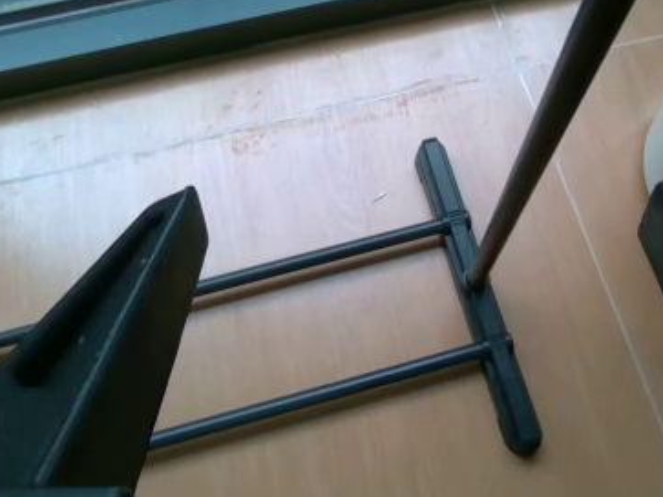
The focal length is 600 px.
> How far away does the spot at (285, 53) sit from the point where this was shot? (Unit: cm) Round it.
Somewhere near 62cm.
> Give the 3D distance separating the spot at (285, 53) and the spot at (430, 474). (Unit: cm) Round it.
That's roughly 43cm.
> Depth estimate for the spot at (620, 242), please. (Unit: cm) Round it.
Close to 53cm.
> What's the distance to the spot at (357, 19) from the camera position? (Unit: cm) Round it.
I'd say 62cm.
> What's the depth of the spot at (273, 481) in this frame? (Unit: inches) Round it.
Roughly 18in from the viewpoint.
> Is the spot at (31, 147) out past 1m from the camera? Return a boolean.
False
